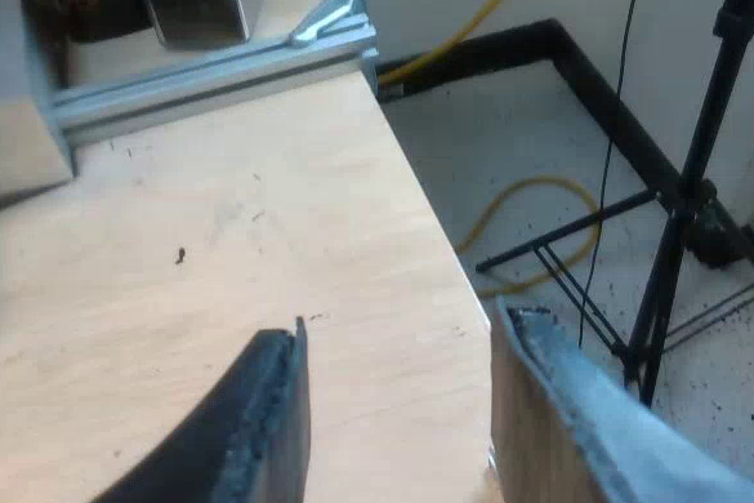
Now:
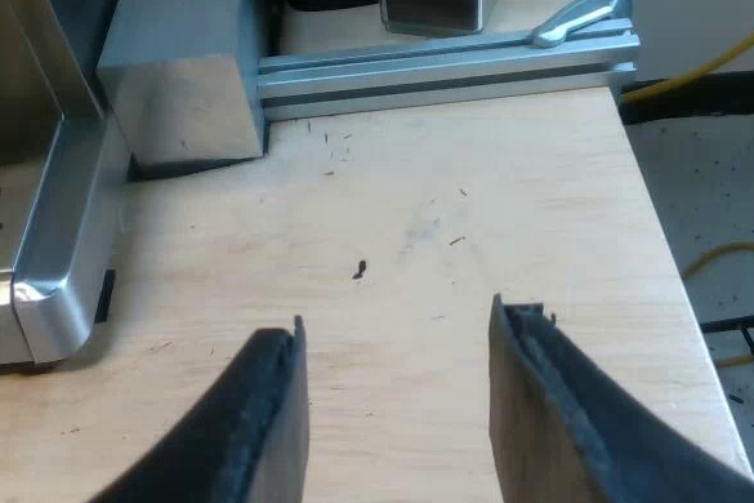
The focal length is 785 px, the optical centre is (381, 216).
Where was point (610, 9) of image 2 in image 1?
[348, 8]
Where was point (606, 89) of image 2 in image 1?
[359, 73]
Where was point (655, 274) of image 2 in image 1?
[412, 211]
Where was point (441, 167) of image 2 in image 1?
[234, 159]
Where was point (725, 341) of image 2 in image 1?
[524, 263]
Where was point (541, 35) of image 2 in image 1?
[297, 37]
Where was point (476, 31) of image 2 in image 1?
[244, 40]
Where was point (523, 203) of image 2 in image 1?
[306, 176]
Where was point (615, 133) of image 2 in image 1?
[370, 107]
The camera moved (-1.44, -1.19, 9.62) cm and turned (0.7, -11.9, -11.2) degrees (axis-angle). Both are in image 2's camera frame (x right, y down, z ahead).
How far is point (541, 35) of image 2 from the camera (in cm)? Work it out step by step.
Match in image 1: (297, 37)
Lens distortion: small
Corrected for the turn = (297, 37) rotated by (-0.7, 11.9, 11.2) degrees = (495, 49)
Disparity in x = 495 - 541 = -46 px
Pixels from centre = 495 - 381 = 114 px
Depth = (focal length * move right - pixels from centre * move ahead) / disparity = (785 * (-1.44) - 114 * 9.62) / (-46) = (-1130.4 - 1096.68) / (-46) = -2227.08 / (-46) = 48.4 cm
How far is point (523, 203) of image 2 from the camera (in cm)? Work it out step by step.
Match in image 1: (306, 176)
Lens distortion: small
Corrected for the turn = (306, 176) rotated by (-0.7, 11.9, 11.2) degrees = (477, 188)
Disparity in x = 477 - 523 = -46 px
Pixels from centre = 477 - 381 = 96 px
Depth = (focal length * move right - pixels from centre * move ahead) / disparity = (785 * (-1.44) - 96 * 9.62) / (-46) = (-1130.4 - 923.52) / (-46) = -2053.92 / (-46) = 44.7 cm
